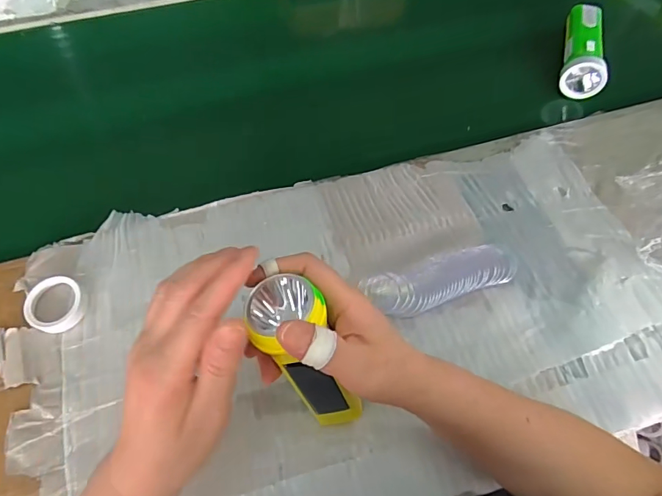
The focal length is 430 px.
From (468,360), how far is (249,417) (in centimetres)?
20.8

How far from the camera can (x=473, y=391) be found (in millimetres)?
312

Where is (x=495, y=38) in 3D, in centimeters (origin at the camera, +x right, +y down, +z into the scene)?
(25.6, -32.9, 68.2)

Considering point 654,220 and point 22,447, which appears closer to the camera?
point 22,447

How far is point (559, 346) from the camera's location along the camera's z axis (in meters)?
0.417

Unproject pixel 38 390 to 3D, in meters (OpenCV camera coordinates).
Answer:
(-0.262, 0.128, 0.386)

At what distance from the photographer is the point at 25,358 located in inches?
15.58

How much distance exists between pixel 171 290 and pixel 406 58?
641 millimetres

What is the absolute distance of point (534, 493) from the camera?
1.061ft

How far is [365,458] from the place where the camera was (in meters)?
0.370

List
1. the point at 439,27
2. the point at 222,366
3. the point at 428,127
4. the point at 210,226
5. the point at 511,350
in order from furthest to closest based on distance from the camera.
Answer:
the point at 428,127
the point at 439,27
the point at 210,226
the point at 511,350
the point at 222,366

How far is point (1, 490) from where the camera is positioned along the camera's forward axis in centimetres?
35.1

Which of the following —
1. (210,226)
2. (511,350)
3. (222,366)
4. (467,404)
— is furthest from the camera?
(210,226)

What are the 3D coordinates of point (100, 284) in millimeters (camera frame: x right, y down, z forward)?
(-230, 37, 430)

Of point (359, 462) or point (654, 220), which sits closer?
point (359, 462)

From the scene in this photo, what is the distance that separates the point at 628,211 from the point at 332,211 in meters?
0.314

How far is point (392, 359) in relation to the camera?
0.284 meters

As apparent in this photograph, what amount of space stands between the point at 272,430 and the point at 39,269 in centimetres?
28.4

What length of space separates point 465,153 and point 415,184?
0.257 feet

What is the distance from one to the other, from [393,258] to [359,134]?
1.478 feet

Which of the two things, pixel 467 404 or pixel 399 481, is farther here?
pixel 399 481

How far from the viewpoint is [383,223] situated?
18.39 inches

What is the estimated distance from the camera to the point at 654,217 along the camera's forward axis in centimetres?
45.0
